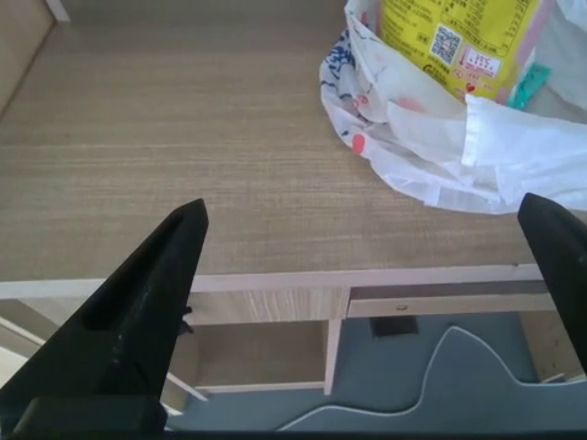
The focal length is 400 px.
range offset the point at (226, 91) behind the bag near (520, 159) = 17.5 centimeters
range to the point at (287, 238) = 29.3 centimeters
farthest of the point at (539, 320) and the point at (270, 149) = the point at (539, 320)
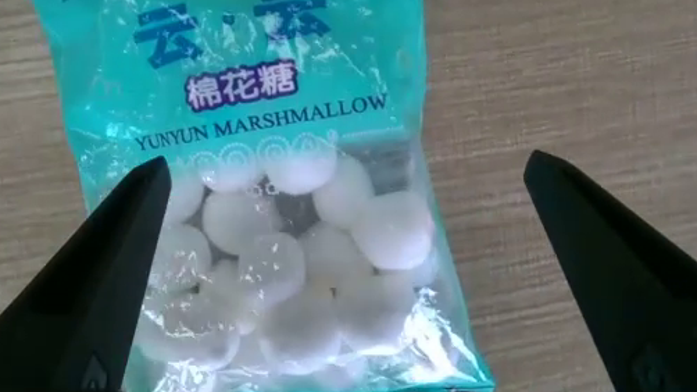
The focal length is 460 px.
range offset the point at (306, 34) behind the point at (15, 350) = 8.9 centimeters
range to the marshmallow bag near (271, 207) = 15.8 centimeters
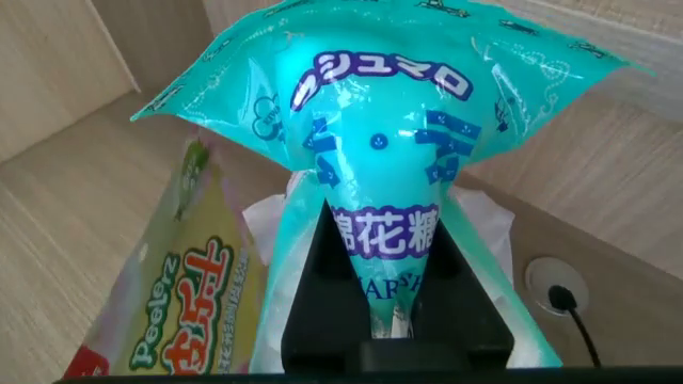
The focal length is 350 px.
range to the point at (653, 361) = 32.0 centimeters
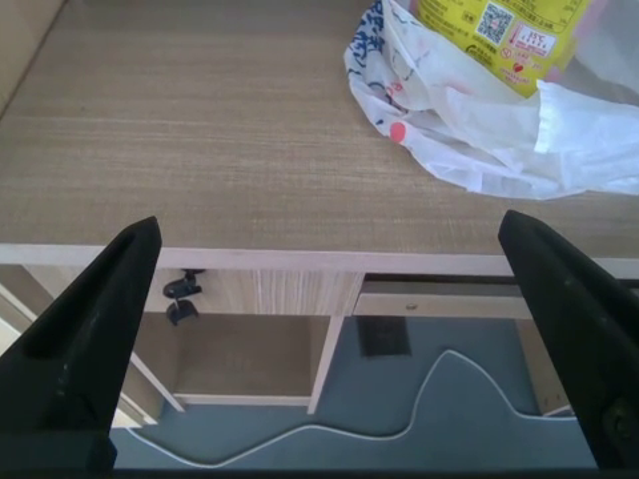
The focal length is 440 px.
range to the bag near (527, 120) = 25.1 centimeters
